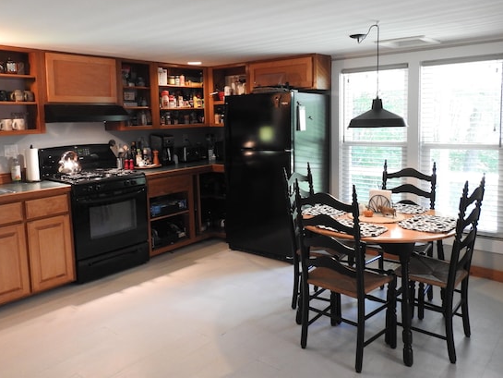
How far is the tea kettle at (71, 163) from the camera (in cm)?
430.1
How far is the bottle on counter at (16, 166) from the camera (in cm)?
395.3
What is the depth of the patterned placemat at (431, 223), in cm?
287.3
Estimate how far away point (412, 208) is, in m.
3.365
